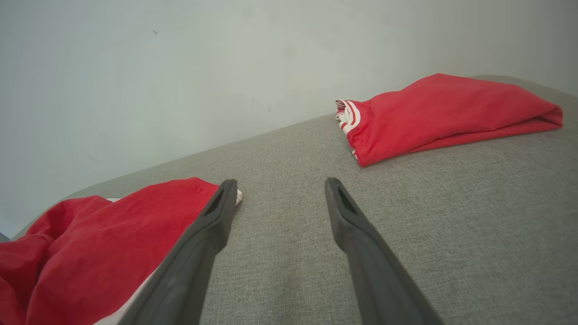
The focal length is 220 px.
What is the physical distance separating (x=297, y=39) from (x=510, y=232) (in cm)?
47.0

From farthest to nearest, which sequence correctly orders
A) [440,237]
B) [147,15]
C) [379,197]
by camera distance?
[147,15] → [379,197] → [440,237]

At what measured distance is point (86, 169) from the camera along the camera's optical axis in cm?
65.5

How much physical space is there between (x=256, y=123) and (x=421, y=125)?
41.2 cm

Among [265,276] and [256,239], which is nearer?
[265,276]

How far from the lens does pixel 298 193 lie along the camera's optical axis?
231 mm

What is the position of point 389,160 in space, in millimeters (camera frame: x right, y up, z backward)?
(107, 0, -230)

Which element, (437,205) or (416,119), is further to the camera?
(416,119)

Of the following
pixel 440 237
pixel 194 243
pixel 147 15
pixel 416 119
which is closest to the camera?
pixel 194 243

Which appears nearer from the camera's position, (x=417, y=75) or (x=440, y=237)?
(x=440, y=237)

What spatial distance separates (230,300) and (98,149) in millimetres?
692

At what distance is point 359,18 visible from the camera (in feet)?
1.464

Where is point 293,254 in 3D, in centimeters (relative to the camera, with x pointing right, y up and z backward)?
(0.5, -7.6, -17.9)

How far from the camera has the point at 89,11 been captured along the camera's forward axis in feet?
1.473

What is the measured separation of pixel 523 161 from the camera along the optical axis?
184mm

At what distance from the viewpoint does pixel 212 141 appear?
59.8cm

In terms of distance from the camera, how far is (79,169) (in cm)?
65.6

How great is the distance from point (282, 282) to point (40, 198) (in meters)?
1.020

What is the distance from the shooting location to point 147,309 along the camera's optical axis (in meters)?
0.052

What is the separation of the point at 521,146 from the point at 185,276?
0.953 ft

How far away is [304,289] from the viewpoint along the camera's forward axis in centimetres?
15.6

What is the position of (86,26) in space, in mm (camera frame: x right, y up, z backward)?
(-448, 301, -464)

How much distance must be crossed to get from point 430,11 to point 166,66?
584 mm
